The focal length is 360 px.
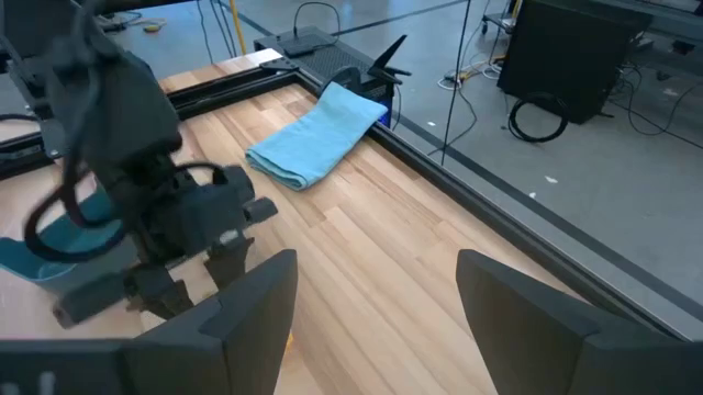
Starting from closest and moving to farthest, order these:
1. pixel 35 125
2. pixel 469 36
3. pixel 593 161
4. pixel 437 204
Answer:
pixel 437 204
pixel 35 125
pixel 593 161
pixel 469 36

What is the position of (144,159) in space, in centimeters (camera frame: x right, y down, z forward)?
(-13.0, -2.6, 22.6)

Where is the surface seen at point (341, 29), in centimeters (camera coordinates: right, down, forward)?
(-6.6, -158.1, 327.1)

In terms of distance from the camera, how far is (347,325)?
1.176 feet

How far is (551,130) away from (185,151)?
2.109 meters

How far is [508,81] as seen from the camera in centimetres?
234.3

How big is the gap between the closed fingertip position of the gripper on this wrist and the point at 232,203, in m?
0.182

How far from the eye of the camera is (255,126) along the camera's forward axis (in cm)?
60.6

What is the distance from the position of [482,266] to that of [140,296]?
0.247 metres

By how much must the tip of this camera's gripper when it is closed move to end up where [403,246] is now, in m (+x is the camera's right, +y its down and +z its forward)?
(0.056, 0.037, 0.319)

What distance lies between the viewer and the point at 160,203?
0.260 meters

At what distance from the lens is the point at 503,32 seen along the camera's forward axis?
309.5cm

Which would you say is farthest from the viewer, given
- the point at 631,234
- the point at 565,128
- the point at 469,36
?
the point at 469,36

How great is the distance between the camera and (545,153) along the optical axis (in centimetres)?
191.6

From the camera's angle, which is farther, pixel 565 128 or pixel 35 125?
pixel 565 128

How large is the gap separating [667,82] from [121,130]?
334.5 cm

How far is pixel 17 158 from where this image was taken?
51.4 cm

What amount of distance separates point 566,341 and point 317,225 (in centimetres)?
39.7

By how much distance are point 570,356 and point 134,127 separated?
0.777 ft

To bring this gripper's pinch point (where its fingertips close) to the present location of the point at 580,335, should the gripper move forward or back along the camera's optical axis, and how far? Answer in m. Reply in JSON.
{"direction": "back", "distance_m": 0.050}

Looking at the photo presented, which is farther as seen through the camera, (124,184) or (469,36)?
(469,36)

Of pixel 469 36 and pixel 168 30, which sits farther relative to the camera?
pixel 168 30

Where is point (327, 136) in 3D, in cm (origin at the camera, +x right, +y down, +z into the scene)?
(-3.2, -10.1, 56.5)

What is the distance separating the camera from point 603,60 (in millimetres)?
1882

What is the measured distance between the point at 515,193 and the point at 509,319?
5.866ft

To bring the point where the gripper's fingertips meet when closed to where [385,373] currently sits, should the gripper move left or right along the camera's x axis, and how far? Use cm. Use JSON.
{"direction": "right", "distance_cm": 2.3}

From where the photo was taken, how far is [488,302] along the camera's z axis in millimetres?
88
